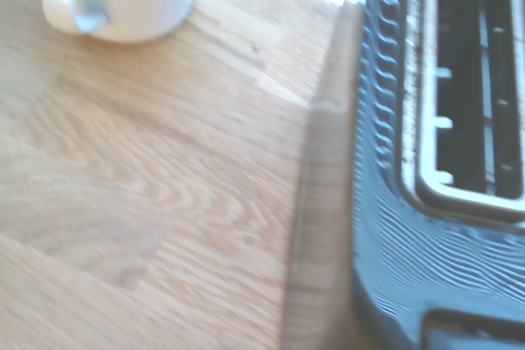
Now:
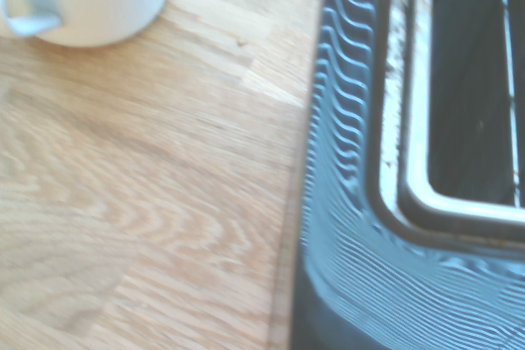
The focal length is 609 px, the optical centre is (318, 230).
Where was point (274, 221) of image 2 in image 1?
[286, 204]
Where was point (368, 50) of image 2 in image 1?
[393, 79]
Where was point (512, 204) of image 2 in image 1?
[487, 193]
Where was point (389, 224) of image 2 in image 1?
[410, 202]
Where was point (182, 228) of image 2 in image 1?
[210, 205]
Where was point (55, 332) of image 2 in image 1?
[108, 286]
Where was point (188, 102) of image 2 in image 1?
[212, 98]
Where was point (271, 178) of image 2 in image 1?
[282, 166]
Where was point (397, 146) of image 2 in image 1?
[413, 149]
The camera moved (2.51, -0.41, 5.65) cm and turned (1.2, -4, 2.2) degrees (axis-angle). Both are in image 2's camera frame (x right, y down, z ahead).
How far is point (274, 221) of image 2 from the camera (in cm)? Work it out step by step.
In image 1: (286, 204)
Lens distortion: small
Corrected for the turn = (286, 204) rotated by (-1.2, 4, -2.2) degrees = (328, 217)
Shift in x = 328 - 274 = 54 px
Pixels from centre = 328 - 318 = 10 px
Depth = (focal length · move right - pixels from centre · move ahead) / shift = (609 · 2.51 - 10 · 5.65) / 54 = (1528.59 - 56.5) / 54 = 1472.09 / 54 = 27.3 cm
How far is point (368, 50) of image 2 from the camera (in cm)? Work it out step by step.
In image 1: (393, 79)
Lens distortion: small
Corrected for the turn = (393, 79) rotated by (-1.2, 4, -2.2) degrees = (430, 87)
Shift in x = 430 - 368 = 62 px
Pixels from centre = 430 - 318 = 112 px
Depth = (focal length · move right - pixels from centre · move ahead) / shift = (609 · 2.51 - 112 · 5.65) / 62 = (1528.59 - 632.8) / 62 = 895.79 / 62 = 14.4 cm
